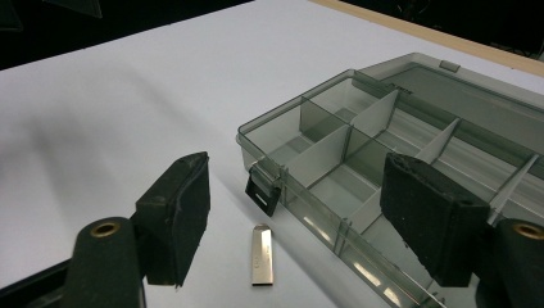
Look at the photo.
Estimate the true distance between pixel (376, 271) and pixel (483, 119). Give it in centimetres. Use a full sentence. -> The 3D distance between pixel (376, 271) and pixel (483, 119) comes to 20.4 centimetres.
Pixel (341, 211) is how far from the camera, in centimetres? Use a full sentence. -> From where the picture was taken, pixel (341, 211) is about 19.4 centimetres away.
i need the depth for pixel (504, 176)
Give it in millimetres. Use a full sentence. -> The distance from the camera to pixel (504, 176) is 194 millimetres.
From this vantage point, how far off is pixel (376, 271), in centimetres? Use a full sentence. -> The camera is separated from pixel (376, 271) by 14.2 centimetres.
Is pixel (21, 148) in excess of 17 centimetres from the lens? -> yes
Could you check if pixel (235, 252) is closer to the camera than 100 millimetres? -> no
